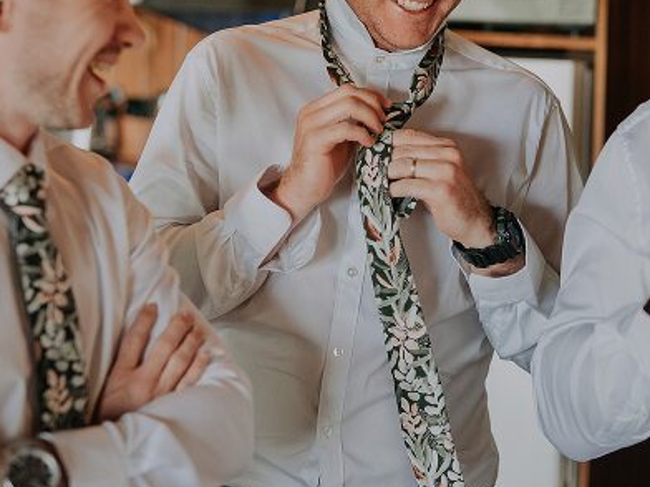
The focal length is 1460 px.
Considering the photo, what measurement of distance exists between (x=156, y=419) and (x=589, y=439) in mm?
517

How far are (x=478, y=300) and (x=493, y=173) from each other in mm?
216

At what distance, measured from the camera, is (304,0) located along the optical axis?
4.52m

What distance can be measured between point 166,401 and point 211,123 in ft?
2.17

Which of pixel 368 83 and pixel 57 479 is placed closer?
pixel 57 479

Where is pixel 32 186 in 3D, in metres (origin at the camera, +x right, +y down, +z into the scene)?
(-0.30, -0.06, 1.49)

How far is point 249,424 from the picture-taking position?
1.60 m

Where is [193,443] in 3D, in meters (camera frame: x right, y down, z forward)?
(-0.13, 0.20, 1.51)

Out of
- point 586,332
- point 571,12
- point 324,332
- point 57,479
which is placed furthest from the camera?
point 571,12

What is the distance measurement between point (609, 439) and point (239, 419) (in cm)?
43

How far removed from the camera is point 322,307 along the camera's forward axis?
2.02 metres

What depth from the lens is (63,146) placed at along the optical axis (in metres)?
1.67

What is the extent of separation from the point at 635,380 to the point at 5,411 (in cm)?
67

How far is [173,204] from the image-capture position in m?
2.08

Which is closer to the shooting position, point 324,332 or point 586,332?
point 586,332

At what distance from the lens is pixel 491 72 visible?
2123mm

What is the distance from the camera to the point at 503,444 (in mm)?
3529

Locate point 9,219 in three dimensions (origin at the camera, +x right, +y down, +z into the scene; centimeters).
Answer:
(-32, -2, 148)

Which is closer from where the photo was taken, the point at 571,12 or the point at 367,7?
the point at 367,7

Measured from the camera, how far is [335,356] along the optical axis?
2.01m

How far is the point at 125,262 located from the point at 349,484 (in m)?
0.56

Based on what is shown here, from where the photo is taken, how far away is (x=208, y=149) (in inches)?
83.2

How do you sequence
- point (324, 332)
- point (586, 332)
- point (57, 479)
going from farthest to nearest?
point (324, 332)
point (586, 332)
point (57, 479)
